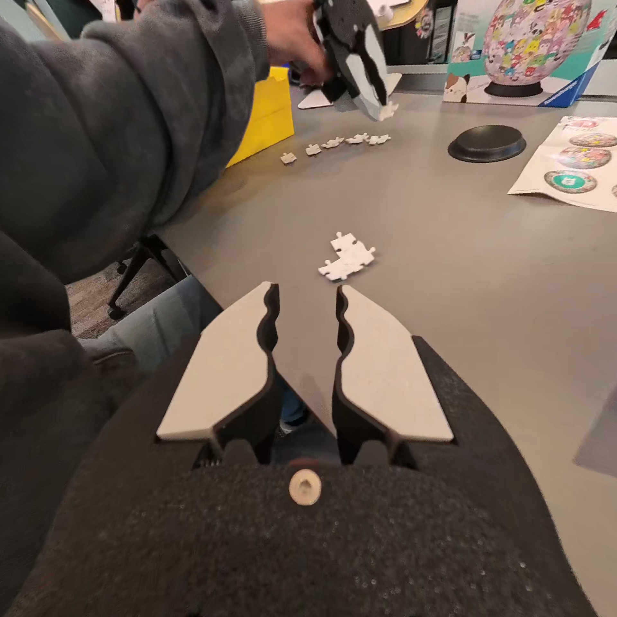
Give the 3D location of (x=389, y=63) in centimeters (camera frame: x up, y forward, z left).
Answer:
(227.7, 240.6, -75.1)

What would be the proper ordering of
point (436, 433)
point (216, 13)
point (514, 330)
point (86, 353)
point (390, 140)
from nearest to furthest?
point (436, 433) < point (514, 330) < point (86, 353) < point (216, 13) < point (390, 140)

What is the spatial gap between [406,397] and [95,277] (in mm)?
2088

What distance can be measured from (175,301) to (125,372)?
0.167 meters

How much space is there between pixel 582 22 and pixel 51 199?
0.638 m

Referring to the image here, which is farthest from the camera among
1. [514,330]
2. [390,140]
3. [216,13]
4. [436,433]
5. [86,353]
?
[390,140]

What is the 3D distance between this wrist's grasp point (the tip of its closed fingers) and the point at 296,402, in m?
0.576

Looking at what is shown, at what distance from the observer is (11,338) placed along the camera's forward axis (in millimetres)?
190

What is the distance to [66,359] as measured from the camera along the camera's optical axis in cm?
18.7

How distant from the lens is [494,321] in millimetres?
201

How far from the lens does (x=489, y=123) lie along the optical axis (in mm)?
394

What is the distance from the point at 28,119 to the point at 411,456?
1.189 ft

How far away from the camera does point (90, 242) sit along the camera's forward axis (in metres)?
0.301

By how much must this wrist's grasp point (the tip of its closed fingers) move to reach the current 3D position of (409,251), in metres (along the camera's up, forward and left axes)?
(0.049, 0.124, -0.105)

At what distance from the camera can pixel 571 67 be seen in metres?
0.348

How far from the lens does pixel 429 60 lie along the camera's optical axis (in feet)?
9.149

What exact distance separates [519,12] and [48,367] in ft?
2.165

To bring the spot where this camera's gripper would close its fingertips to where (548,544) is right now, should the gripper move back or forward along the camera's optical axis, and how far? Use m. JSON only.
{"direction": "back", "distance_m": 0.097}

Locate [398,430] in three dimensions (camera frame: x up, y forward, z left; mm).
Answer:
(-30, 63, -22)

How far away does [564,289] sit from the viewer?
20.5cm

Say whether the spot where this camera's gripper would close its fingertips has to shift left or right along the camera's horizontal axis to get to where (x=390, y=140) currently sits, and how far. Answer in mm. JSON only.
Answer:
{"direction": "right", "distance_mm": 137}

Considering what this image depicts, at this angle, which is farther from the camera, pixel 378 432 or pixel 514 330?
pixel 514 330

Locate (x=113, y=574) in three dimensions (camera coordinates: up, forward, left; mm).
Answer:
(-40, 39, 29)

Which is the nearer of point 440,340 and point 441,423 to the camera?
point 441,423

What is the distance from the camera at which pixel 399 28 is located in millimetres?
2310

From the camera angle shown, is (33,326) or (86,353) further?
(86,353)

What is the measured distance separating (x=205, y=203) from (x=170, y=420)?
441mm
